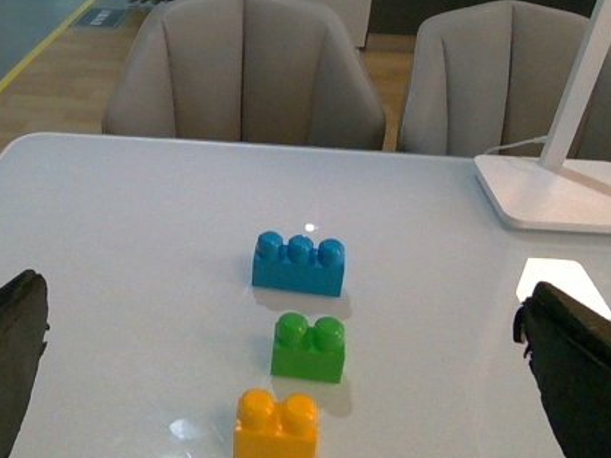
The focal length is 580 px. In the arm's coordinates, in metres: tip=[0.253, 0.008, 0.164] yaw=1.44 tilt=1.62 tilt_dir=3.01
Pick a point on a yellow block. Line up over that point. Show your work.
Yellow block: pixel (274, 429)
Going straight down, the gripper lands: below the image
Offset right in the image: about 0.033 m
Offset up in the image: about 0.215 m
Image right, in the arm's axes = (cos(yaw), sin(yaw)) = (cos(1.44), sin(1.44)) = (0.130, 0.991)
Image up, in the arm's axes = (-sin(yaw), cos(yaw)) = (-0.991, 0.130)
Move = offset right * image right + offset up * image up = 0.033 * (0.130, 0.991) + 0.215 * (-0.991, 0.130) = (-0.209, 0.061) m
New position = tip + move = (0.253, 0.008) + (-0.209, 0.061) = (0.044, 0.069) m
Length of the move = sqrt((-0.209)^2 + 0.061^2) = 0.218 m
Lined up to begin with (within 0.02 m)? 0.218 >= 0.02, so no
